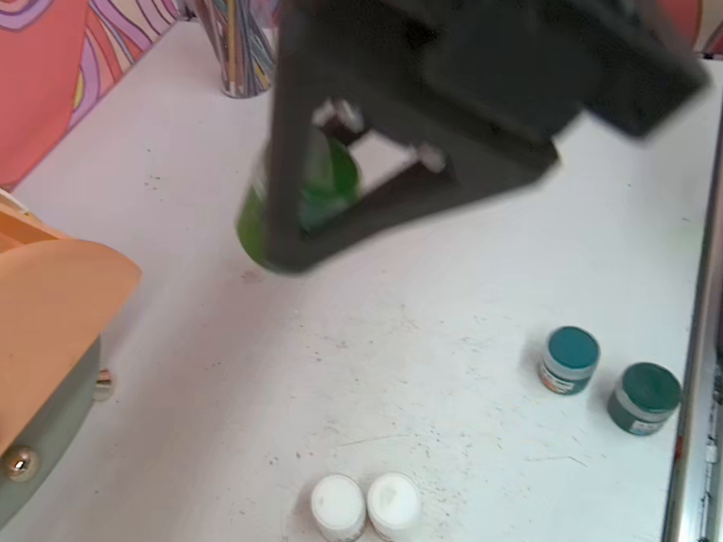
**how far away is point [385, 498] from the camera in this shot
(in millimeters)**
around 330 mm

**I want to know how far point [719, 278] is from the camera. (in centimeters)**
around 44.5 cm

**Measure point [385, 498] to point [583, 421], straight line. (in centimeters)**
around 14.8 cm

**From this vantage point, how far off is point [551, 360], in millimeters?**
around 382 mm

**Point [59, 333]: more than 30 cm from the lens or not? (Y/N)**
N

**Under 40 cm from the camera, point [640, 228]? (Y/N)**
N

